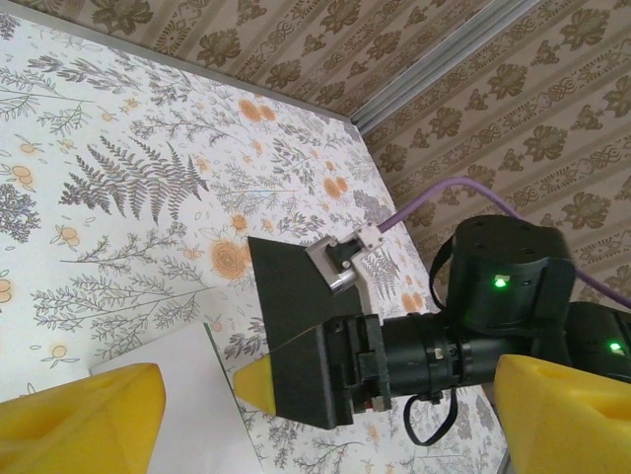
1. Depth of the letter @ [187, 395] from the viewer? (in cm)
27.8cm
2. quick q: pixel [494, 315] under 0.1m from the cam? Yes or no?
No
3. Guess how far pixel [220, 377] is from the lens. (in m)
0.283m
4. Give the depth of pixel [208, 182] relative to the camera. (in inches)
17.6in
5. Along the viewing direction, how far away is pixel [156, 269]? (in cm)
35.0cm
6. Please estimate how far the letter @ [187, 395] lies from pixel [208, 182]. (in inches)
9.8in
